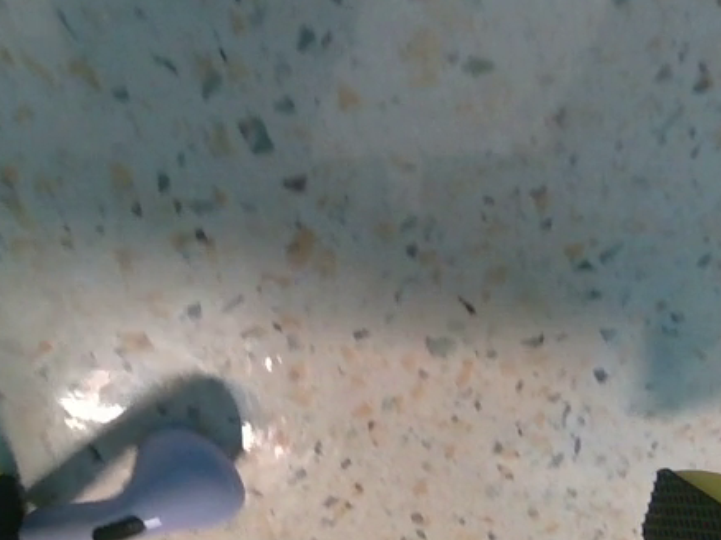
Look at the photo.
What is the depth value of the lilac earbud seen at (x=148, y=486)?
8.6 centimeters
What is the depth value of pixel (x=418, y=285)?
9.0 centimeters
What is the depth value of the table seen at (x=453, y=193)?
8.6 centimeters
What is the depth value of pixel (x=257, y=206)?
8.1 centimeters
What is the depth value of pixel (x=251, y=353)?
9.0 centimeters
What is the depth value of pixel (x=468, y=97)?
8.1 centimeters
